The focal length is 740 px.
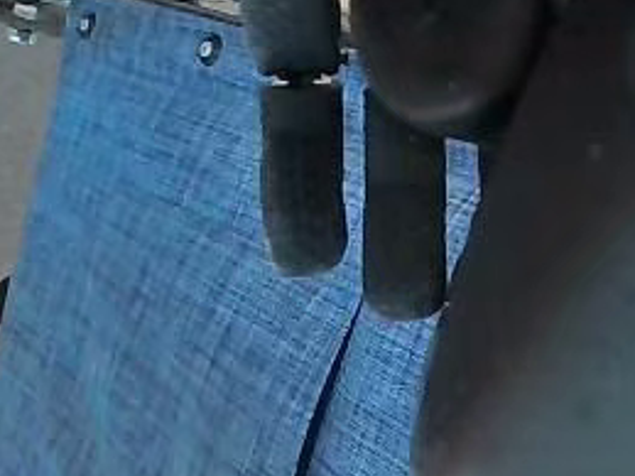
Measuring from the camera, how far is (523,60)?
5.8 cm

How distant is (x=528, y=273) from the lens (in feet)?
0.190

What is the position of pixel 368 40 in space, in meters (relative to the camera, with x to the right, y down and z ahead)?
(0.005, -0.017, 0.064)

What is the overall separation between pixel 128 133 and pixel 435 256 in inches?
11.04

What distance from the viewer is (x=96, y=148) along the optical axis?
0.396 m

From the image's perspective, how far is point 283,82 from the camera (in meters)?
0.121

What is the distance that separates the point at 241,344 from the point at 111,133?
14.1 cm

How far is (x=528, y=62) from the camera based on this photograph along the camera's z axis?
5.8cm

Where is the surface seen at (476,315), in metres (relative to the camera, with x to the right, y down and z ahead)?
(0.014, 0.007, 0.064)

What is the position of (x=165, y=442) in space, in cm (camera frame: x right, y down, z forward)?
(-6.0, 8.5, 33.9)

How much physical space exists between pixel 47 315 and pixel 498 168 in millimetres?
388

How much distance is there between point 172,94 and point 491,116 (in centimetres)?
30.8

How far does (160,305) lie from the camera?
347mm

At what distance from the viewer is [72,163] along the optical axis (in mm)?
412

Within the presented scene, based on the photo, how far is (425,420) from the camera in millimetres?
75

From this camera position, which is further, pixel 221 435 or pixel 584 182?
pixel 221 435

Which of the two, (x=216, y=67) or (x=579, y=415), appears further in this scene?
(x=216, y=67)

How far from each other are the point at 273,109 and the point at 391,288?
3.5cm

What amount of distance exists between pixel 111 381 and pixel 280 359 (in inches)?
4.51

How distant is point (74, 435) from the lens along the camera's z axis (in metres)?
0.393

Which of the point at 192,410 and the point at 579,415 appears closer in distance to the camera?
the point at 579,415
